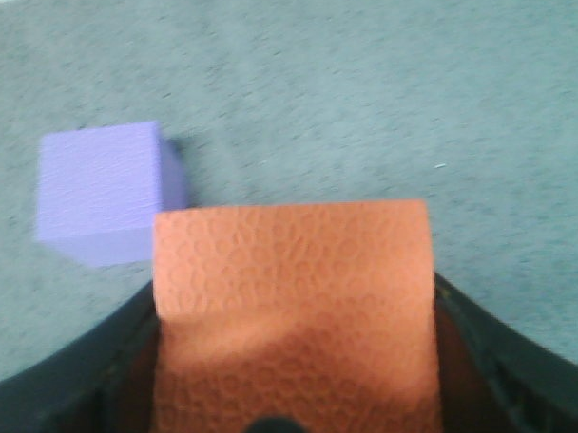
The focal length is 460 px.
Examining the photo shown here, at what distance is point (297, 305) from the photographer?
95 millimetres

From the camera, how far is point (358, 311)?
0.095 m

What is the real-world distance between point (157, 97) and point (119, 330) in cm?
26.2

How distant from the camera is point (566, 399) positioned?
0.066 metres

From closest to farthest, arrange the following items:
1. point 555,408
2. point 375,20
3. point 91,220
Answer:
point 555,408 < point 91,220 < point 375,20

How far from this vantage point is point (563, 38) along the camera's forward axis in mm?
323

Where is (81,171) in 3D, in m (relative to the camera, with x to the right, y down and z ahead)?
(-0.105, -0.023, 0.238)

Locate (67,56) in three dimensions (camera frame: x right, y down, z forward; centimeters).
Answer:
(-16.0, -11.6, 33.6)

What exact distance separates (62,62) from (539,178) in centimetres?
33.3

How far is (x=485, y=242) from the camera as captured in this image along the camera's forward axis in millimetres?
277

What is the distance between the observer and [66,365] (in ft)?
0.247

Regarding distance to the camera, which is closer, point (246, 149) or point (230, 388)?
point (230, 388)

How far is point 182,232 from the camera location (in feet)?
0.315

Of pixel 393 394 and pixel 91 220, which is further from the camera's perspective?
pixel 91 220

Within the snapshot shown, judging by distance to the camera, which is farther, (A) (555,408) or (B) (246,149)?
(B) (246,149)

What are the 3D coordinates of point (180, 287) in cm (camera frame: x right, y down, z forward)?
(-2.2, 1.4, 9.4)

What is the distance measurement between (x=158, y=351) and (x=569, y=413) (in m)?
0.069

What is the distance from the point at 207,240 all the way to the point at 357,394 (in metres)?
0.042

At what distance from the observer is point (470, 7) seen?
0.336 meters

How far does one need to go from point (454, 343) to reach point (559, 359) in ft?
0.057

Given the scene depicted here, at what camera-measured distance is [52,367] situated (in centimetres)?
7.5

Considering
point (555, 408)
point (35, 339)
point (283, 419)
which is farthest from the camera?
point (35, 339)

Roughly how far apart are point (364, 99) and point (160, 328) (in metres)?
0.255
